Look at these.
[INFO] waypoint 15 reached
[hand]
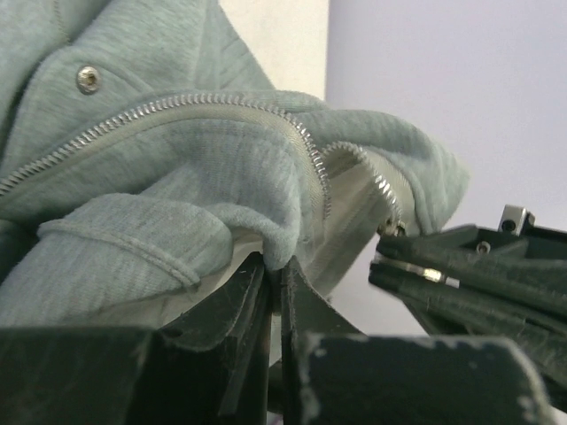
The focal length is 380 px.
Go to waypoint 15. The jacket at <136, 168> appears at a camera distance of 6 in.
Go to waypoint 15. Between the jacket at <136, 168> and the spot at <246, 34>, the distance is 14 in.
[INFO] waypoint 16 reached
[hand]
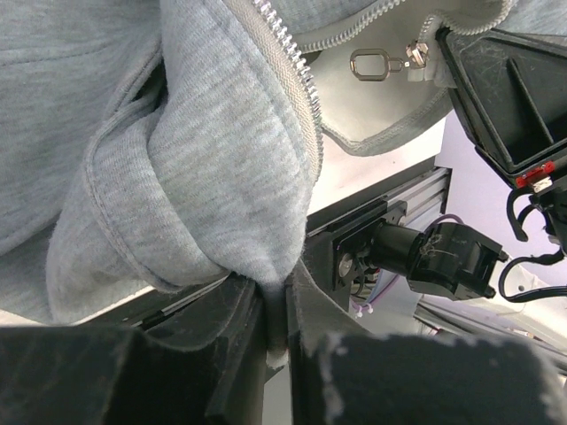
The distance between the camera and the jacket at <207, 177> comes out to 4 in.
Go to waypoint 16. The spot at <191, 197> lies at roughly 5 in from the camera.
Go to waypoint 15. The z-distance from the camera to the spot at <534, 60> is 24 in.
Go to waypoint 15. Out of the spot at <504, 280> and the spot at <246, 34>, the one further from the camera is the spot at <246, 34>.
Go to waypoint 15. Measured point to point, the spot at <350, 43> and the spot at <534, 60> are 12 in apart.
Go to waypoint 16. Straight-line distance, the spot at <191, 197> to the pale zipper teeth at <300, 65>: 2 in.
